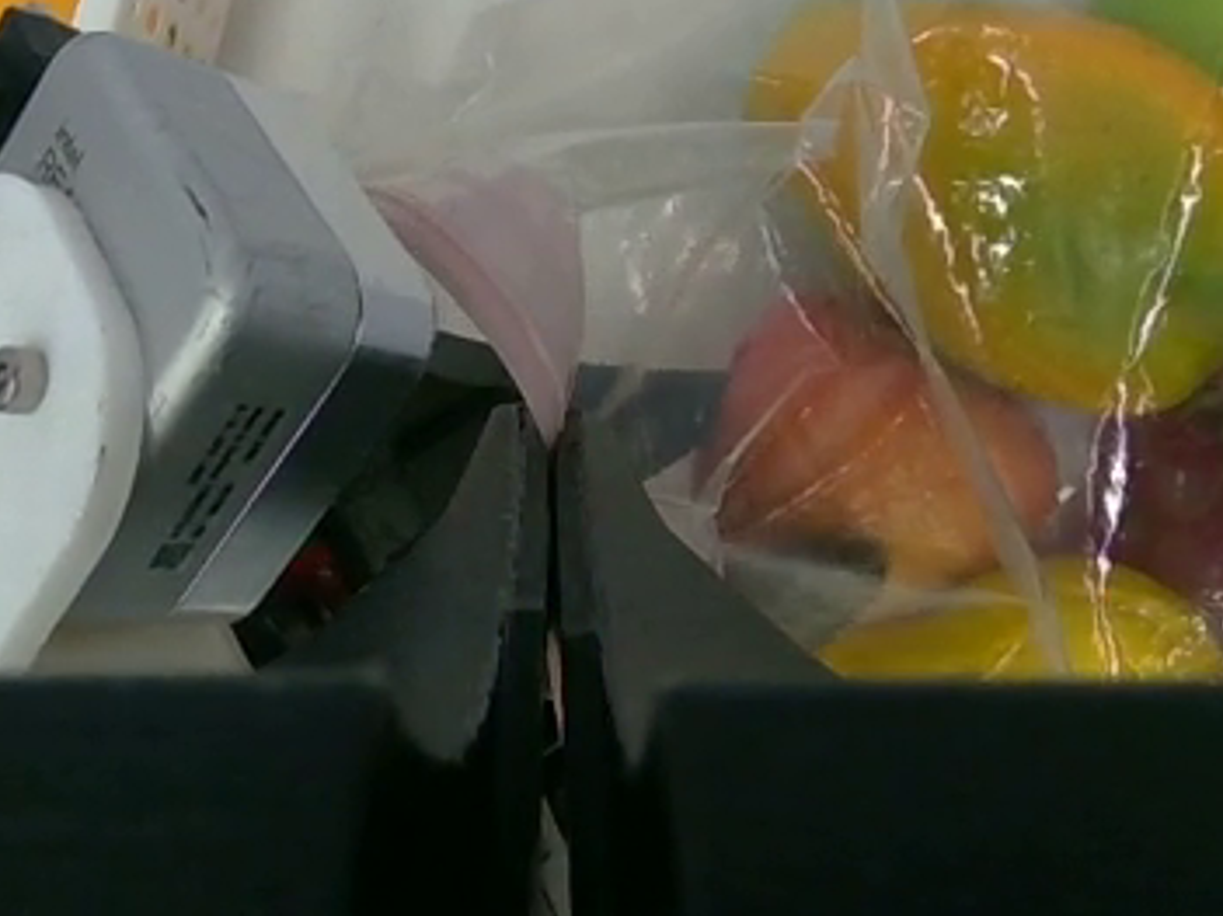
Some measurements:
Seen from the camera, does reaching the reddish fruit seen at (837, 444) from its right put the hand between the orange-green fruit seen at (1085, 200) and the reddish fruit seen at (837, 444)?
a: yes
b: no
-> a
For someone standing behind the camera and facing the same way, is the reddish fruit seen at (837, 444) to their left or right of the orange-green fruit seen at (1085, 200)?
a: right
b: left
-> b
